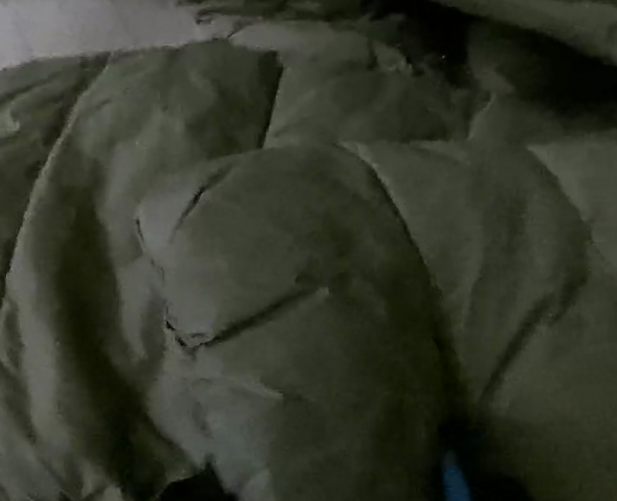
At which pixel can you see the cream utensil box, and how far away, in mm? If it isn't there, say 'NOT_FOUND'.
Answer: NOT_FOUND
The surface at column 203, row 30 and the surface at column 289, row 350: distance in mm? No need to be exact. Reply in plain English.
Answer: Around 240 millimetres, point to point.
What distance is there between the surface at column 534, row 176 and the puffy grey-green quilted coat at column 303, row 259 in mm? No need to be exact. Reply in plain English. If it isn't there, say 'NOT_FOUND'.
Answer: Best guess: 97 millimetres.
